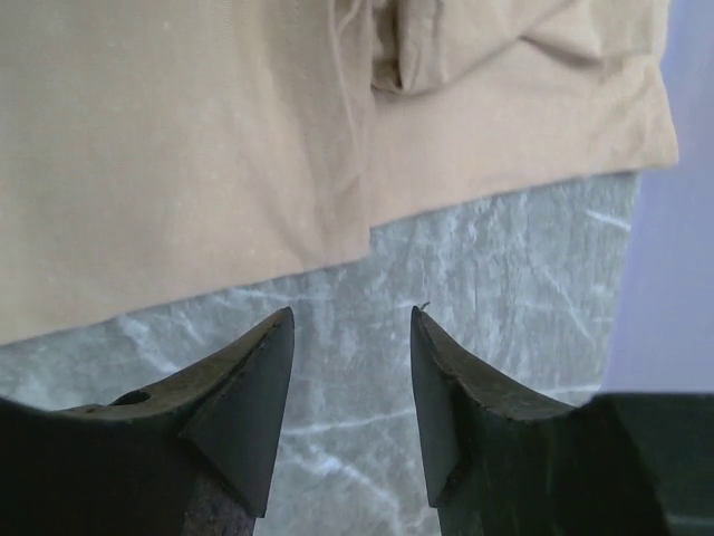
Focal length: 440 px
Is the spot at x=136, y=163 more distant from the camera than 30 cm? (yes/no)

No.

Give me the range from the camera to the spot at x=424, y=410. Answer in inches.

It's 4.4 in away.

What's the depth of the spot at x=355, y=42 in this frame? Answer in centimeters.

Somewhere near 19.3 cm.

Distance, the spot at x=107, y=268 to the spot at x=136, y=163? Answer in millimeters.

The distance is about 43 mm.

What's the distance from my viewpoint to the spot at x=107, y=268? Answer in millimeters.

I'd estimate 173 mm.

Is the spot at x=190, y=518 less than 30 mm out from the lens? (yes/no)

No.

